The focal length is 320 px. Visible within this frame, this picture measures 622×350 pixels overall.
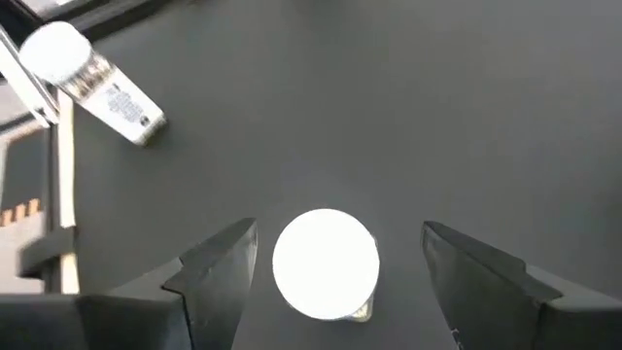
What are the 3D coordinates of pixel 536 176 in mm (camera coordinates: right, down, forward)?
(168, 0, 234)

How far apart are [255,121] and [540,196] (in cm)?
24.2

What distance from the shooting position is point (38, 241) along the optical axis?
0.933 ft

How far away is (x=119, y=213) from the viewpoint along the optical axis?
289mm

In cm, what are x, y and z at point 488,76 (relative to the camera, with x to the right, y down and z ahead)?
(15.5, -8.8, 27.4)

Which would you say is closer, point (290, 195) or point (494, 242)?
point (494, 242)

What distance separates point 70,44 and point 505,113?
13.54 inches

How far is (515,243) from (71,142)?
0.425 m

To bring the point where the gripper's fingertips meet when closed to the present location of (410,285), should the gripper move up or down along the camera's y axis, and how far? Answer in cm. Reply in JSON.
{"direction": "down", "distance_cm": 5.8}

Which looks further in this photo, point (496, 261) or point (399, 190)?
point (399, 190)

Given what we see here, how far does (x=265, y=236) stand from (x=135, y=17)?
33.9 centimetres

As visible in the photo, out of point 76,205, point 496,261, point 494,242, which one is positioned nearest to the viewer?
point 496,261

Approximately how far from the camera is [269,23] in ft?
1.145

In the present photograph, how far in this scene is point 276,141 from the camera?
0.943ft

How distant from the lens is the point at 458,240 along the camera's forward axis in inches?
3.48

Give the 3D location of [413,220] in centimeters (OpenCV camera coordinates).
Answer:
(7.7, 3.3, 23.8)

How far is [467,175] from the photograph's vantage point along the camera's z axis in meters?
0.244

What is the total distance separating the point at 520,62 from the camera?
0.274m

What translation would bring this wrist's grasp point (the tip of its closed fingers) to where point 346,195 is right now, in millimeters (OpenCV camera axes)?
(17, -3, 146)

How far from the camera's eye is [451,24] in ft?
0.996

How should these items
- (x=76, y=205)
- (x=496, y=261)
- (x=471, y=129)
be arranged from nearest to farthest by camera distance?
(x=496, y=261)
(x=471, y=129)
(x=76, y=205)

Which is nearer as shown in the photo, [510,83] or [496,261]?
[496,261]

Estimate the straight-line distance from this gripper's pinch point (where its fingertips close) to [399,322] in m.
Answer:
0.140

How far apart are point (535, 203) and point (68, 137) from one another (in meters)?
0.445

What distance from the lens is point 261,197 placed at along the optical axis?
0.880 feet

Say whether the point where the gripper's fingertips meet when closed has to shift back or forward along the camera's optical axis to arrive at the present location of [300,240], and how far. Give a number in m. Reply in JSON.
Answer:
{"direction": "forward", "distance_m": 0.027}

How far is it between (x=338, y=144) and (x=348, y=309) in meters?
0.172
